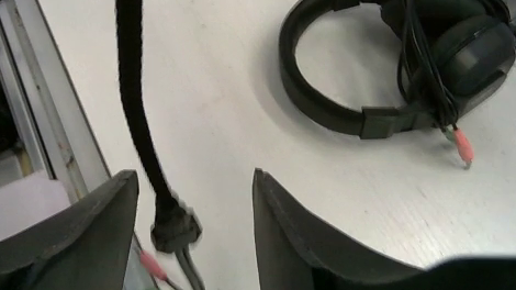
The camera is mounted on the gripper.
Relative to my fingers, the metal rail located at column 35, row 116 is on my left.
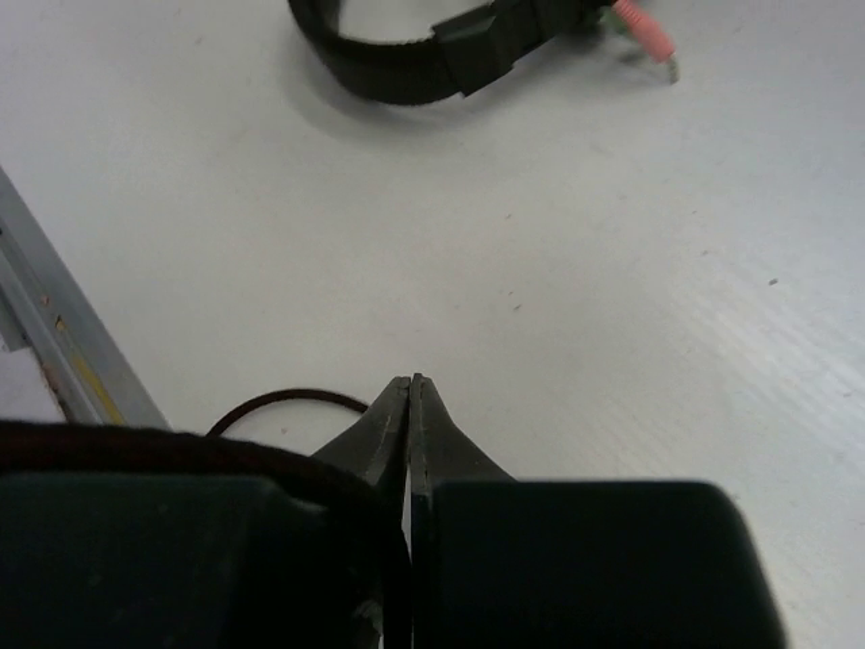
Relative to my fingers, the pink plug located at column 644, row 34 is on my right.
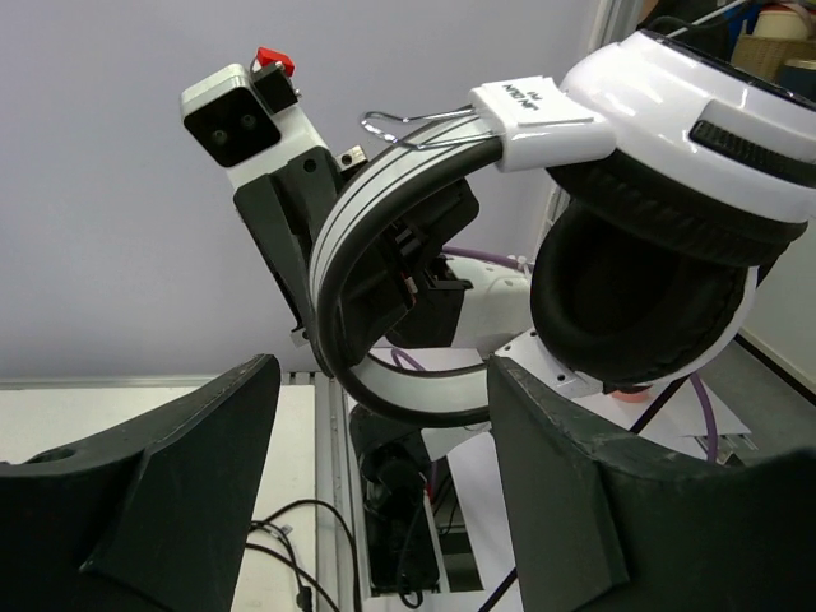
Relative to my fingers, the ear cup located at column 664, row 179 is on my right.
